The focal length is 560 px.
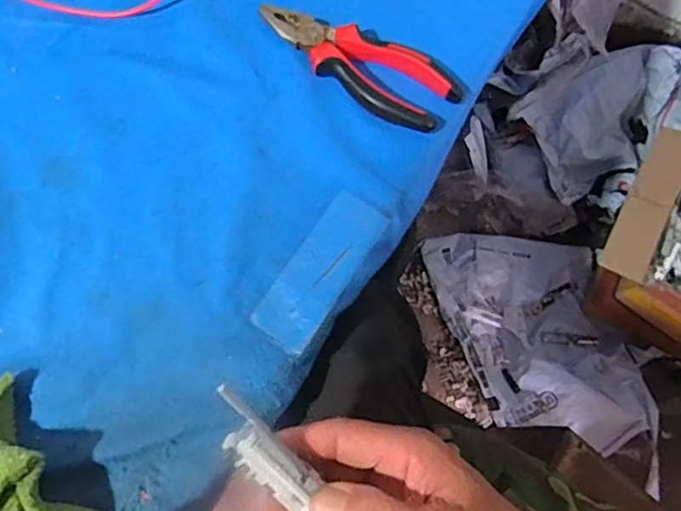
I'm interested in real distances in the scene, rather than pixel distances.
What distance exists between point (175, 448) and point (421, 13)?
14.48 inches

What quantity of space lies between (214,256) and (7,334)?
0.462ft

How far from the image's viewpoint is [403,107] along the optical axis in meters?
0.406

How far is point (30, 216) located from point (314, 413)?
0.238 metres

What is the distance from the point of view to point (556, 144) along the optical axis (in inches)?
38.05

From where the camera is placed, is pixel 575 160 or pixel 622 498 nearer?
pixel 622 498

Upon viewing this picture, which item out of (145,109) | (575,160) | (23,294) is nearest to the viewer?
(23,294)

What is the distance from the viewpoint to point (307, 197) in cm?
39.3

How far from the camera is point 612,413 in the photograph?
875mm

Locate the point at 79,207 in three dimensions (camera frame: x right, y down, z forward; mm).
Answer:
(-182, -34, 380)

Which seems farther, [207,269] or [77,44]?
[77,44]

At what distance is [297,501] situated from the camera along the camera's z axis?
10.97 inches

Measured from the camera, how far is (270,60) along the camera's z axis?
417 millimetres

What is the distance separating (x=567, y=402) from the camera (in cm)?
91.2

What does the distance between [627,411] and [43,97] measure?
0.914 meters

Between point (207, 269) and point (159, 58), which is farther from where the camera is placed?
point (159, 58)

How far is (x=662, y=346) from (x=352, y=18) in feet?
2.640

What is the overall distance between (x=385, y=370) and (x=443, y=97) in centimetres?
20.3

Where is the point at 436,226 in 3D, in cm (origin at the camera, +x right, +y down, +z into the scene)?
(18.0, -5.6, 107.2)

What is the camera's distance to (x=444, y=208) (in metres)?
1.075

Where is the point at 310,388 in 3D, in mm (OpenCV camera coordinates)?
(-21, 91, 385)

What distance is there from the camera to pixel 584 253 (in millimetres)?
1030

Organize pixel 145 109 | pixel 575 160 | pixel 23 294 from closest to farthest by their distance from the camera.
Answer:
pixel 23 294, pixel 145 109, pixel 575 160
